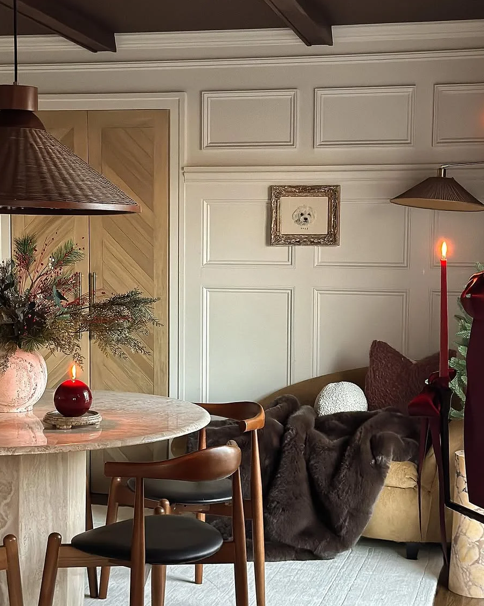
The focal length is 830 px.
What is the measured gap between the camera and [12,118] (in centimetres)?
261

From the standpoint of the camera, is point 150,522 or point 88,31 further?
point 88,31

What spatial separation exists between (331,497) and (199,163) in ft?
7.25

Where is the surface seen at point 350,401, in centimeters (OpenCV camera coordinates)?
(58, 52, 442)

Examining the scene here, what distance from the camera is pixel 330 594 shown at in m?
3.46

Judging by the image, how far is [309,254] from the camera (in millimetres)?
4954

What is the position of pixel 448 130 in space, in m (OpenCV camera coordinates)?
(1.18, -0.98, 4.72)

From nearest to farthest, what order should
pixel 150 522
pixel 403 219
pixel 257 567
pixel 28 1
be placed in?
pixel 150 522 → pixel 257 567 → pixel 28 1 → pixel 403 219

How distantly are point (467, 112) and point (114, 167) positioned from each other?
2131 millimetres

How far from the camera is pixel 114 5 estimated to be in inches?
174

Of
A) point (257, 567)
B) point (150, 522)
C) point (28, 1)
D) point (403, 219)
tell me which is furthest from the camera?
point (403, 219)

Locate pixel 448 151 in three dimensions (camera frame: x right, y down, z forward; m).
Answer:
(1.18, -0.86, 4.72)

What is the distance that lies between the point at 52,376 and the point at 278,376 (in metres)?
1.46

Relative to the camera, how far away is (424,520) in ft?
12.8

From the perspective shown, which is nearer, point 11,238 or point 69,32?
point 69,32

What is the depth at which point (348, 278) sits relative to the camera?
16.1 ft

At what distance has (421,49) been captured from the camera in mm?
4734

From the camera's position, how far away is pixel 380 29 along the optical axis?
4741mm

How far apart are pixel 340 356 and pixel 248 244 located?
0.87 meters

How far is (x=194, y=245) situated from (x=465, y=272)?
1.62 m

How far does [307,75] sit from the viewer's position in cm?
491

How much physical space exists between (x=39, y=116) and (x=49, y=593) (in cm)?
341
